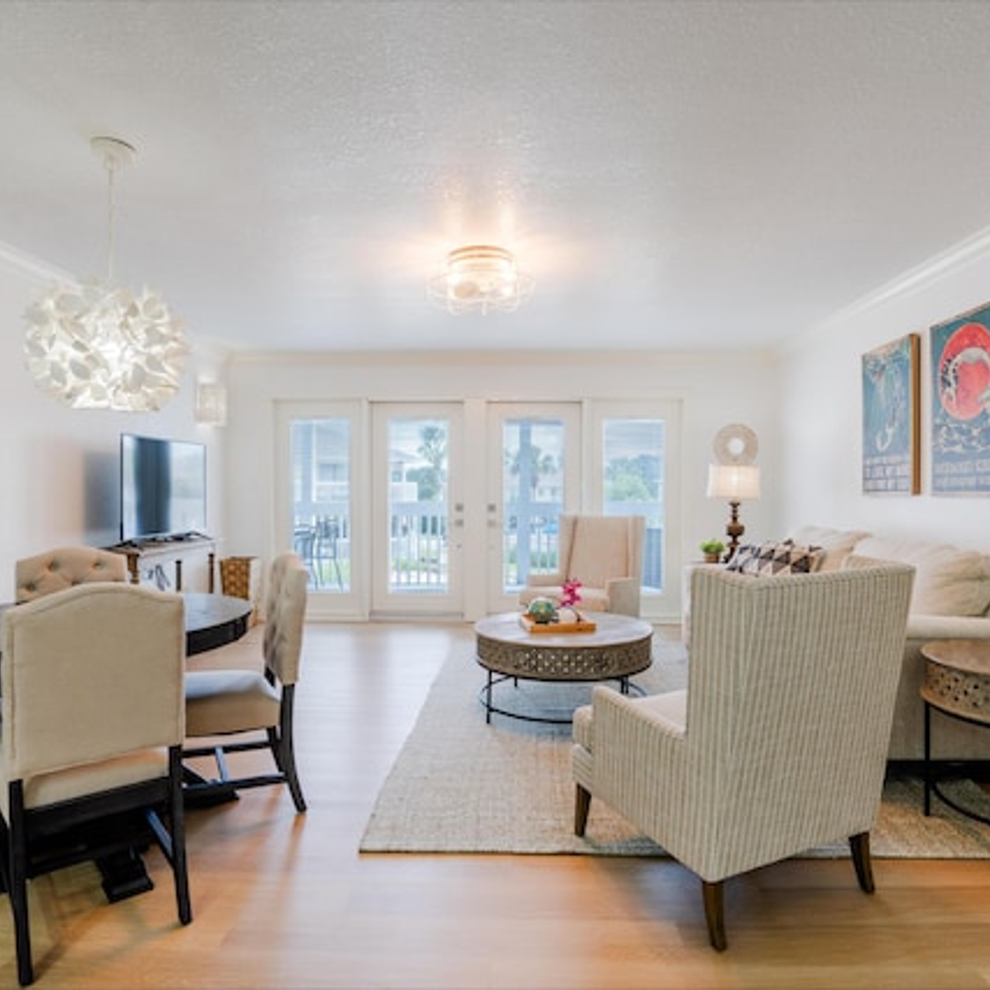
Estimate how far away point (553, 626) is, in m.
3.240
